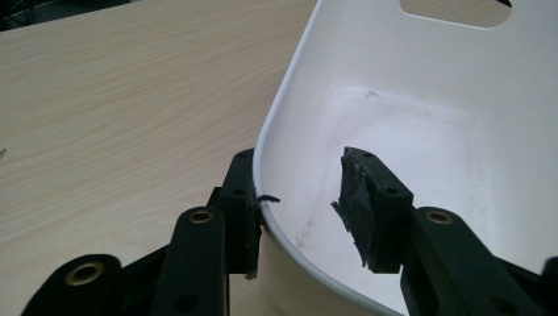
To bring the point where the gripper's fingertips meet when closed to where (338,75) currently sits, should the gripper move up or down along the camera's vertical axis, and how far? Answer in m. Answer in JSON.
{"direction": "up", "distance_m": 0.092}

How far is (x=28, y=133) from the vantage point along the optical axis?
0.882 ft

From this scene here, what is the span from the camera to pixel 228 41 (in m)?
0.370

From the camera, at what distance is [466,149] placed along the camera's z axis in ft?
0.867

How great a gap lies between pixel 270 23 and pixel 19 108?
0.309m

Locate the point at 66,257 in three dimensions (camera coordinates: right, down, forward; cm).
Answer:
(-15.4, 7.2, 20.5)

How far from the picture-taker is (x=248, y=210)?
0.079 m

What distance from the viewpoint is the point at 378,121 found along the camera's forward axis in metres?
0.281

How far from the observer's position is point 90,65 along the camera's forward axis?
1.084 feet

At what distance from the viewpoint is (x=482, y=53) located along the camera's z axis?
0.256 meters

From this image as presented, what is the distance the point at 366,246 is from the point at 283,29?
1.217 feet

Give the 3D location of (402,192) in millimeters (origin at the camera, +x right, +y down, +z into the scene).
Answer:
(32, 9, 75)

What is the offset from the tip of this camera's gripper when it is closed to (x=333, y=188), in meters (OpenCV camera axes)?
(0.035, 0.018, 0.122)

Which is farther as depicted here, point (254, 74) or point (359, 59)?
point (254, 74)

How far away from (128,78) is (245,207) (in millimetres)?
309

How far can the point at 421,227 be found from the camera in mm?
67

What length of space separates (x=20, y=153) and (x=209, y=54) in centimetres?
21.5

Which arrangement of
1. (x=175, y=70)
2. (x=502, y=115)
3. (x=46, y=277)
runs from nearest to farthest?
(x=46, y=277) → (x=502, y=115) → (x=175, y=70)

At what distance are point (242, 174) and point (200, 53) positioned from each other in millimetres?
309

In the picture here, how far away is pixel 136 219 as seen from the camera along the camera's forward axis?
224mm

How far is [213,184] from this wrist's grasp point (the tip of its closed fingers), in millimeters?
147

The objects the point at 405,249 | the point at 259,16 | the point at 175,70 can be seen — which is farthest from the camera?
the point at 259,16

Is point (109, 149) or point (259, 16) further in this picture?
point (259, 16)

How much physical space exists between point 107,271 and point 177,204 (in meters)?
0.183

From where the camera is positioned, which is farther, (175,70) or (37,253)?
(175,70)

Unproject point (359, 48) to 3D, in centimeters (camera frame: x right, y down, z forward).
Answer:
(7.9, -10.8, 28.0)

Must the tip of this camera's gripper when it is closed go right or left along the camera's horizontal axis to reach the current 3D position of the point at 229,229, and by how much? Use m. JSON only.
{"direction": "left", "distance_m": 0.023}
